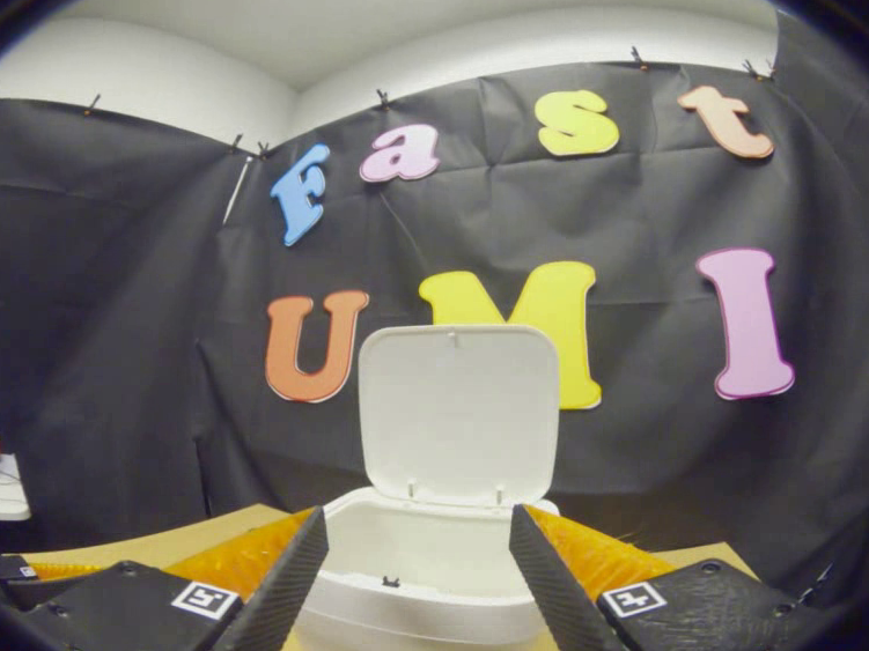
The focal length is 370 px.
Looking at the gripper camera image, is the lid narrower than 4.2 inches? no
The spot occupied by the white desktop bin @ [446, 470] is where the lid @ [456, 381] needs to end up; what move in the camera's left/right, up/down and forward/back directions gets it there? left: 0.3 inches, then down: 3.8 inches, then back: 0.1 inches
